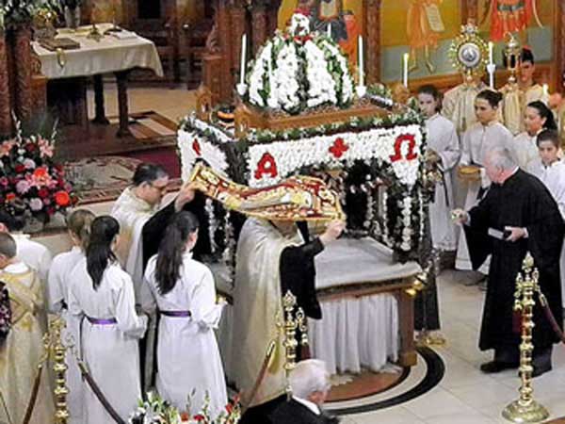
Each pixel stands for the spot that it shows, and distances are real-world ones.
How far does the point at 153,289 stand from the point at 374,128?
7.38 ft

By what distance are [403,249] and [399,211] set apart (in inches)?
11.5

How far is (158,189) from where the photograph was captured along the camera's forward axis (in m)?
11.7

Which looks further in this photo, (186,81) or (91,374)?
(186,81)

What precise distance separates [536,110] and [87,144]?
611 cm

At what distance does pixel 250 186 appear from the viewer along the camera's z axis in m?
11.7

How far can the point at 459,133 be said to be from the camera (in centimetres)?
1524

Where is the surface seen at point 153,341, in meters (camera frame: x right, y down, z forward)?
(-0.90, 0.91, 11.36)

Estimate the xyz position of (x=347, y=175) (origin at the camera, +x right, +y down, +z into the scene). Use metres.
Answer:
(0.53, -0.29, 13.08)

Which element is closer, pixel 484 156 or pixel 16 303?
pixel 16 303

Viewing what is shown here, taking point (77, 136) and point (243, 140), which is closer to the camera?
point (243, 140)

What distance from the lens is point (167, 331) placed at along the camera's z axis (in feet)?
35.9

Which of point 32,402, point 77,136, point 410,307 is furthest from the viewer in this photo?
point 77,136

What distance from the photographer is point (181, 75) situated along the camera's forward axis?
21.8m

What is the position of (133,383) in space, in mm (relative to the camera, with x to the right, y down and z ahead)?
(-1018, 1172, 11047)

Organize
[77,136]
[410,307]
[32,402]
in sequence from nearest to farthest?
[32,402] → [410,307] → [77,136]

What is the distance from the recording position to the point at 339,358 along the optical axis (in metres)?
12.5

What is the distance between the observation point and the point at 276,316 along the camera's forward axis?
11555 millimetres

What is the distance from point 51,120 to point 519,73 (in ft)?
16.5

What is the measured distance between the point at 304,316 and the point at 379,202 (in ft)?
6.77

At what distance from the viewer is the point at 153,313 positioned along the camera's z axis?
11188 millimetres

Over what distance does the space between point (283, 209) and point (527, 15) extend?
26.1 ft

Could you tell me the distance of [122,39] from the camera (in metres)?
18.8
